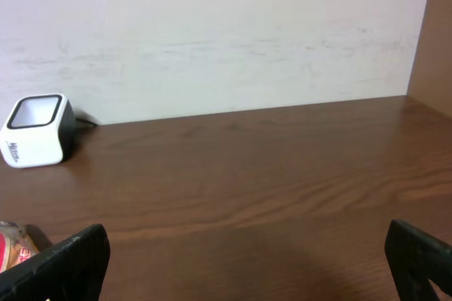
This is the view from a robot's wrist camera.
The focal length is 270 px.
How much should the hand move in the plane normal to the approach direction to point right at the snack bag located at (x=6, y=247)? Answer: Left: 21.8cm; down: 11.3cm.
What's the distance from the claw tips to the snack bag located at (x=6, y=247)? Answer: About 27.0cm.
